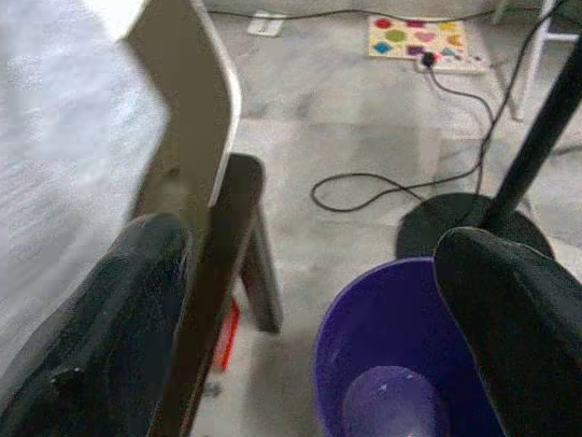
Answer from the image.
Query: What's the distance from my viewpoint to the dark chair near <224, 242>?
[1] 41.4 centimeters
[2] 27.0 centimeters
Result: [1] 41.4 centimeters
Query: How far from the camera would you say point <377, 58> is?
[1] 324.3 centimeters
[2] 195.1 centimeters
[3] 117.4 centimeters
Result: [3] 117.4 centimeters
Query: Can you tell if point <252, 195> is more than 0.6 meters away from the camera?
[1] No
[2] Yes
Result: [1] No
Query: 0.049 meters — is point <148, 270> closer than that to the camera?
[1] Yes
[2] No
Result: [2] No
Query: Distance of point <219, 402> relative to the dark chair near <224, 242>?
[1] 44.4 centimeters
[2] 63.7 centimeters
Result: [1] 44.4 centimeters
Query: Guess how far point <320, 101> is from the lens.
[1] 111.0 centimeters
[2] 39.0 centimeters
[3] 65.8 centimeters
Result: [1] 111.0 centimeters
